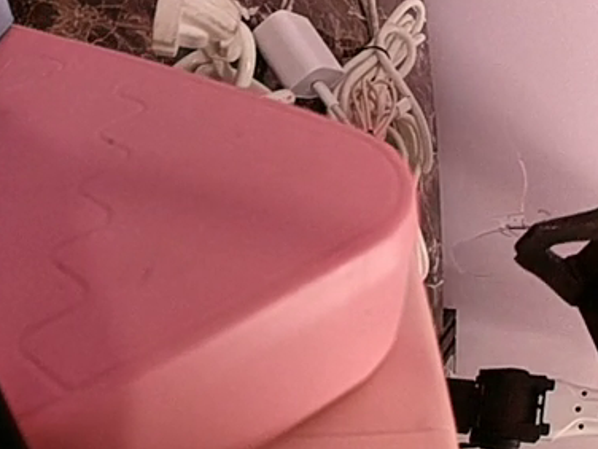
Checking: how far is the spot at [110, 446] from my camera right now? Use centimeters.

It's 5 centimeters away.

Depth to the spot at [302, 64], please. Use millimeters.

282 millimeters or so.

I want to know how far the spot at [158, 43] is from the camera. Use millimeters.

It's roughly 169 millimeters from the lens.

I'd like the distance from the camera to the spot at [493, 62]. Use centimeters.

Its depth is about 71 centimeters.

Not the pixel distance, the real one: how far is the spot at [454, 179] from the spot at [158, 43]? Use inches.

Straight line: 26 inches.

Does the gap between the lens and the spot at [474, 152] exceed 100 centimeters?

No.

